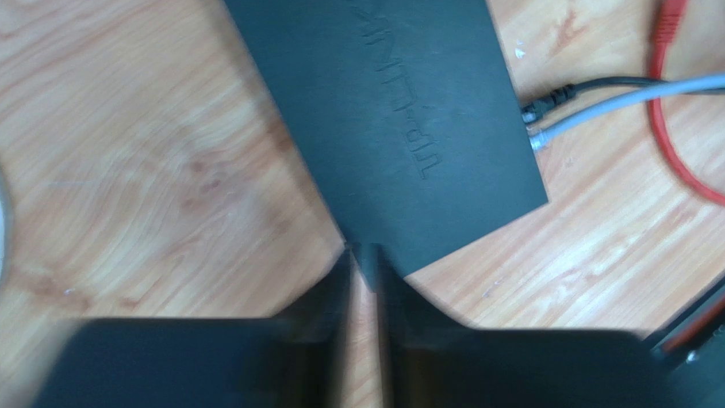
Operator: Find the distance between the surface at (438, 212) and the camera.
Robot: 6.8 in
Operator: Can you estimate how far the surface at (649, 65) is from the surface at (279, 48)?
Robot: 7.8 in
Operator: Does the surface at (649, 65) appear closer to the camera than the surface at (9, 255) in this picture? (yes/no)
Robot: no
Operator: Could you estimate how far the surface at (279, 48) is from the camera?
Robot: 5.7 in
